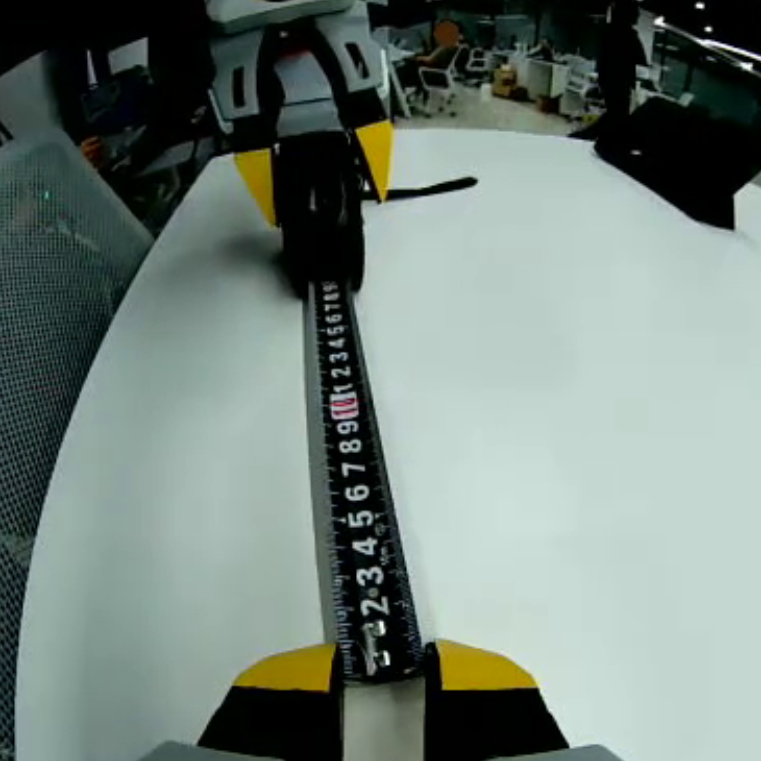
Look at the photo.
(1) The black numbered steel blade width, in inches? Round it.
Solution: approx. 1 inch
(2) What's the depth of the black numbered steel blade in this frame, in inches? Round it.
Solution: approx. 4 inches
